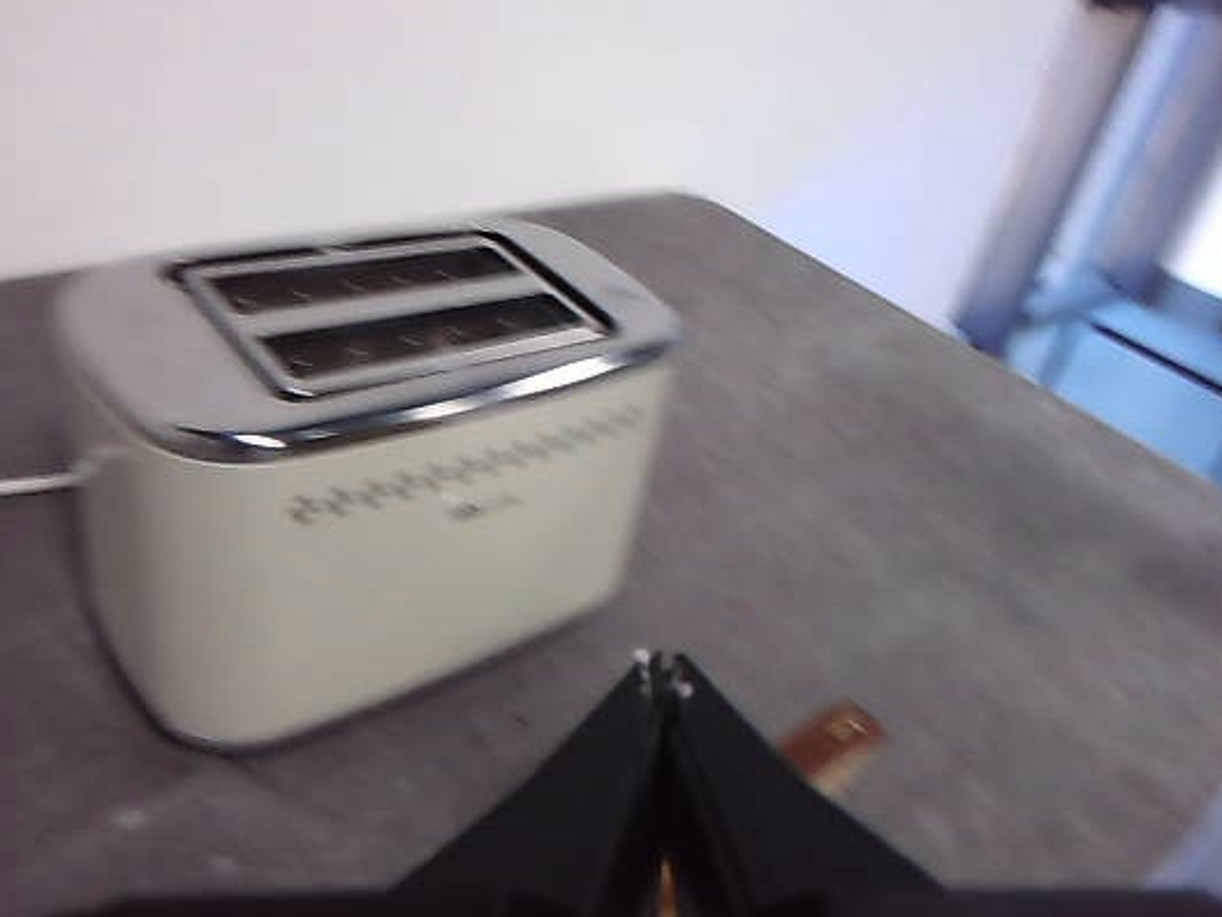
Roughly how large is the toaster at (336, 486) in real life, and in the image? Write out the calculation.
Physical size ≈ 24.9 cm
Edge pixels: (80, 514), (653, 452)
Size in pixels = sqrt((653 - 80)^2 + (514 - 452)^2) = 576 px
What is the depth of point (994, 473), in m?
0.804
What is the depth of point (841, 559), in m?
0.677
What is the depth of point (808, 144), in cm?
134.4
